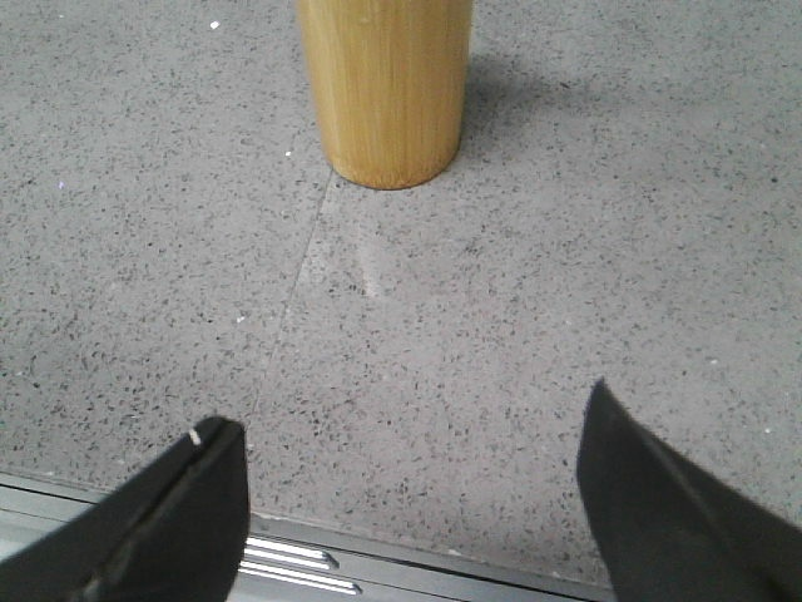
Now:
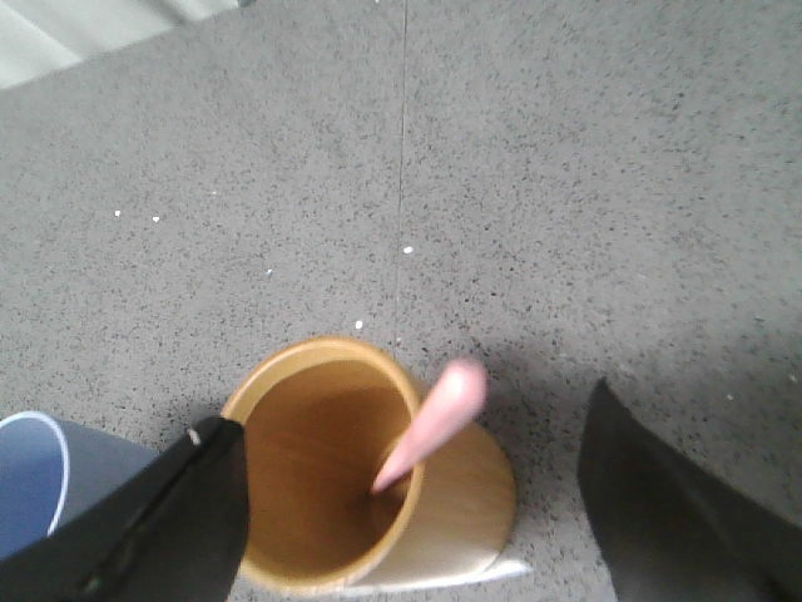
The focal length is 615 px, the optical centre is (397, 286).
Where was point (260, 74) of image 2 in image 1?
out of view
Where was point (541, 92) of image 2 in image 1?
out of view
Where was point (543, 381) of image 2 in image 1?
[498, 82]
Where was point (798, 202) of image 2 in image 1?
[710, 20]
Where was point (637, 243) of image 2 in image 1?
[592, 18]
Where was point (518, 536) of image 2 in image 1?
[452, 168]
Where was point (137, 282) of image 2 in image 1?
out of view
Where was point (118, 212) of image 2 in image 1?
out of view
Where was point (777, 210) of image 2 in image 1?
[695, 20]
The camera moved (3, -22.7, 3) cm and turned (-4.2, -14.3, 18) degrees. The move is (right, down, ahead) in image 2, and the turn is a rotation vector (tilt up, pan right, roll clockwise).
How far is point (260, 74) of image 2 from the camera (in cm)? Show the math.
Match in image 1: out of view, so can't triangulate
Depth ≈ 50.6 cm
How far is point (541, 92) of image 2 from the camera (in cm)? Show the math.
Match in image 1: out of view, so can't triangulate
Depth ≈ 38.8 cm
